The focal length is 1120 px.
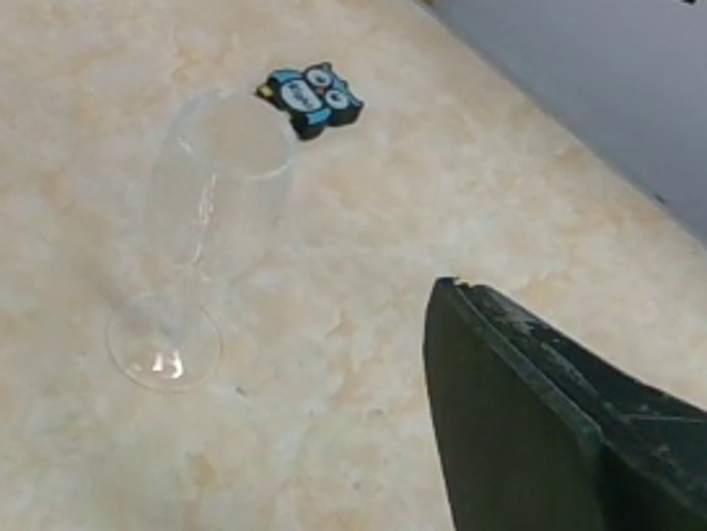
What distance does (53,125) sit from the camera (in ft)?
2.392

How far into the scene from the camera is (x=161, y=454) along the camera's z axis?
0.611m

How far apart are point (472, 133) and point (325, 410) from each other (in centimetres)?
28.7

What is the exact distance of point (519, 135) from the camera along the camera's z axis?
0.876 m

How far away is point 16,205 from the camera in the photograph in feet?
2.227

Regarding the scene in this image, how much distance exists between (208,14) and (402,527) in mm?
421

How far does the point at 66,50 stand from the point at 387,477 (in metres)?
0.373

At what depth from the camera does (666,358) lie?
0.780 metres

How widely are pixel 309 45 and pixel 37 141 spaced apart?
0.245m

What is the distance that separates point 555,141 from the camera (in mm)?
883

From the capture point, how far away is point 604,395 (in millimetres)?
111

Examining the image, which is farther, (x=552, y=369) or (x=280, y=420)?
(x=280, y=420)

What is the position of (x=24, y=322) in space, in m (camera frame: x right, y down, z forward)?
(-0.190, 0.033, 0.630)

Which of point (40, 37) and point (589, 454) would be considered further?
point (40, 37)

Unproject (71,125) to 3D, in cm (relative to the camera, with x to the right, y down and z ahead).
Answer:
(-19.1, -9.4, 73.4)

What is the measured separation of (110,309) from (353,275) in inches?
6.46

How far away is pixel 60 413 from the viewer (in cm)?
60.6

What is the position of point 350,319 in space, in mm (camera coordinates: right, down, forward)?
(-5, 33, 712)

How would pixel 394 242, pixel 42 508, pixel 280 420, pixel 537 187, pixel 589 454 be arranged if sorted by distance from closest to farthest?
pixel 589 454
pixel 42 508
pixel 280 420
pixel 394 242
pixel 537 187

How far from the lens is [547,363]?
11.9 centimetres

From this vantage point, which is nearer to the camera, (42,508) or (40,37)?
(42,508)

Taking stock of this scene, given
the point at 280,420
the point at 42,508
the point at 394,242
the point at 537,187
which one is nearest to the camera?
the point at 42,508

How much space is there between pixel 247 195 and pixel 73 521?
9.65 inches
